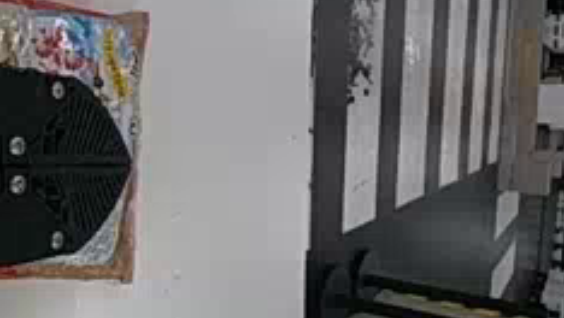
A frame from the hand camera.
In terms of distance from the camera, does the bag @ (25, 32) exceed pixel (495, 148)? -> no
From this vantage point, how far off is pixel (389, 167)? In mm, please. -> 2981 mm
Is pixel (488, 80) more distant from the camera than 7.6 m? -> no
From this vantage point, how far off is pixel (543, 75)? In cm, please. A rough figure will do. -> 856 cm
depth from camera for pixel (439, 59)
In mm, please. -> 3677 mm
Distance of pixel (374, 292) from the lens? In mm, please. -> 2817 mm
